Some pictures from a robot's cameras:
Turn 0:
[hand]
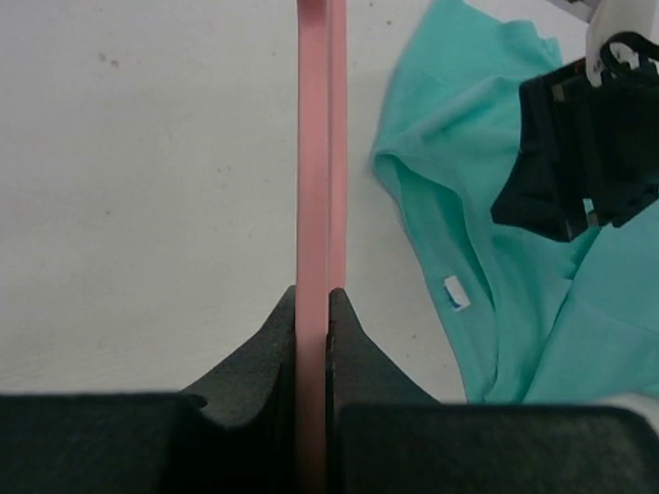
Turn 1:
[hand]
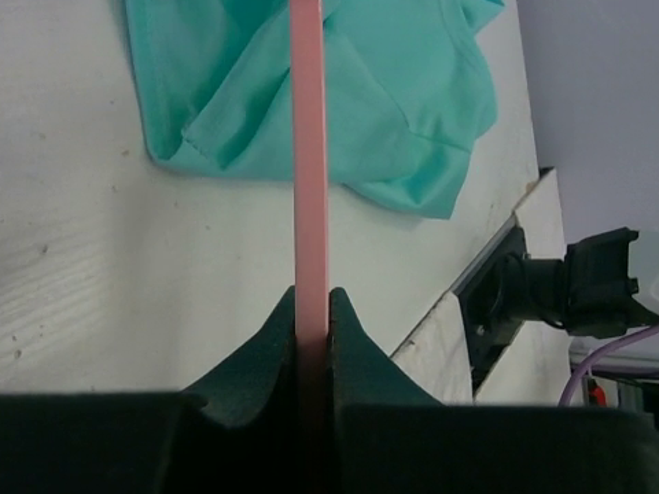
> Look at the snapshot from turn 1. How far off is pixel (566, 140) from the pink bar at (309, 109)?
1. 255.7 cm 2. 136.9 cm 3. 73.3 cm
3
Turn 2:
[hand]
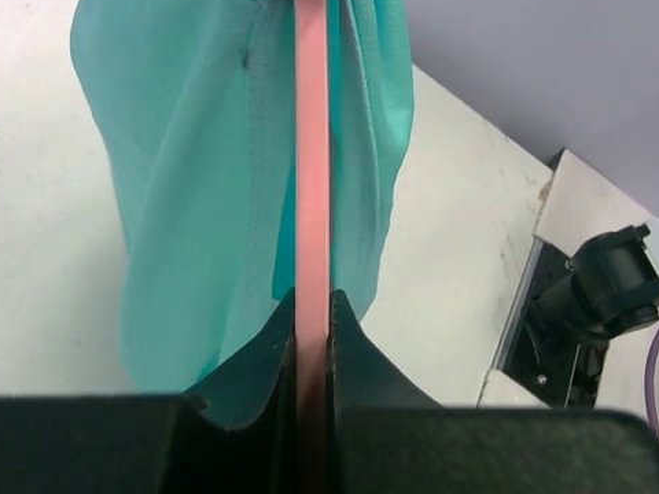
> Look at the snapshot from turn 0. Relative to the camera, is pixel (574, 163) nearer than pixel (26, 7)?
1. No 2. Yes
2
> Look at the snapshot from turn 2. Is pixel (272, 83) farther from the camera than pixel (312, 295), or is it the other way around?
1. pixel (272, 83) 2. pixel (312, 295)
1
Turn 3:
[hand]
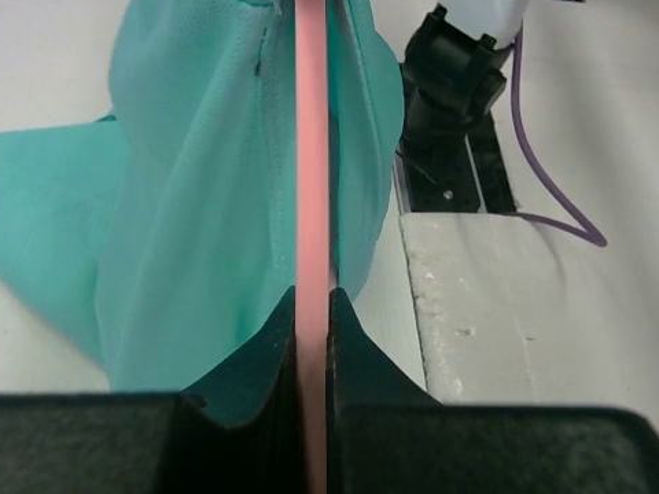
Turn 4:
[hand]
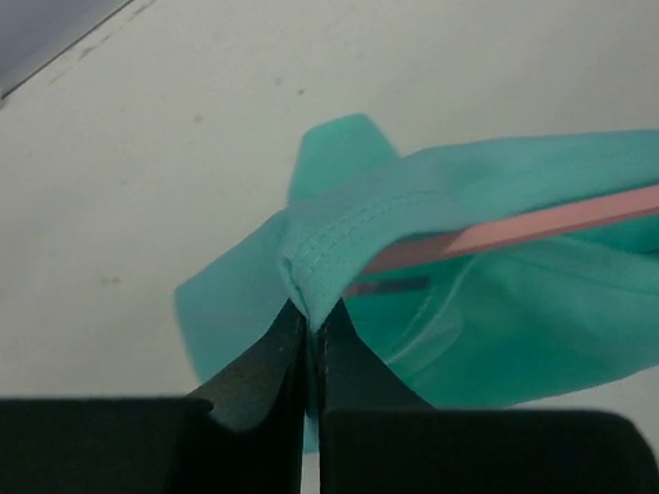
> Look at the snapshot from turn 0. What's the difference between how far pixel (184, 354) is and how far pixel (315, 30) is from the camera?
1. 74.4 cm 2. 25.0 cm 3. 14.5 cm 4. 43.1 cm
2
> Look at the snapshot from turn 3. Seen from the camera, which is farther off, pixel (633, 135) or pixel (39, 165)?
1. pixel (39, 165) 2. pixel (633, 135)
2
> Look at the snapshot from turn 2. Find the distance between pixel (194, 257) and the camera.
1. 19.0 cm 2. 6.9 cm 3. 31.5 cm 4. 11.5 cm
1
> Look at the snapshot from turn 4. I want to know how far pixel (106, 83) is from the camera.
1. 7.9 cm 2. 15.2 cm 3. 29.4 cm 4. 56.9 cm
4
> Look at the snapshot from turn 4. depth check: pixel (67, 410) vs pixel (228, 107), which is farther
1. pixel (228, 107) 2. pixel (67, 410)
1
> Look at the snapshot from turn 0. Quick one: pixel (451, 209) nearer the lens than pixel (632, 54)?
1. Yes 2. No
2
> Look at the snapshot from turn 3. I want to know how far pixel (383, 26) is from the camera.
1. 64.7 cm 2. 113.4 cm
1
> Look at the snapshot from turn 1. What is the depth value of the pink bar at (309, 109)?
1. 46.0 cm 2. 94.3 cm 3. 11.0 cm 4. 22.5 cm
3
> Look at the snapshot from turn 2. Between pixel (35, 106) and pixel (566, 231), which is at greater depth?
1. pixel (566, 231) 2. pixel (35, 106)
1
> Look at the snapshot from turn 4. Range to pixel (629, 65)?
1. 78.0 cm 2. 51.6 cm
2
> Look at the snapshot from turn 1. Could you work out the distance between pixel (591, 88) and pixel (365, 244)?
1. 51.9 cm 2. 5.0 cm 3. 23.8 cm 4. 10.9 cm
1
